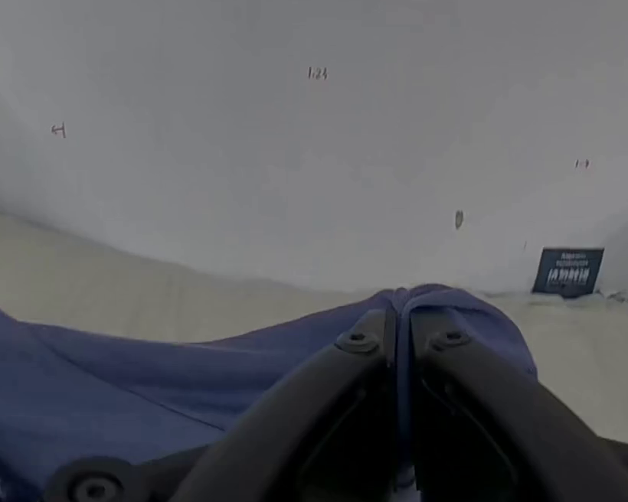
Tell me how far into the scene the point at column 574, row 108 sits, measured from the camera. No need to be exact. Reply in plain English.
Its depth is about 779 mm.
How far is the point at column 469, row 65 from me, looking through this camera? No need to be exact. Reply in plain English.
Its depth is about 769 mm.
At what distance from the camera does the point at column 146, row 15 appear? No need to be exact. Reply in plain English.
Close to 803 mm.
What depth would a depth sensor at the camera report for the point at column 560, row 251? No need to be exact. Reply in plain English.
Maybe 945 mm.
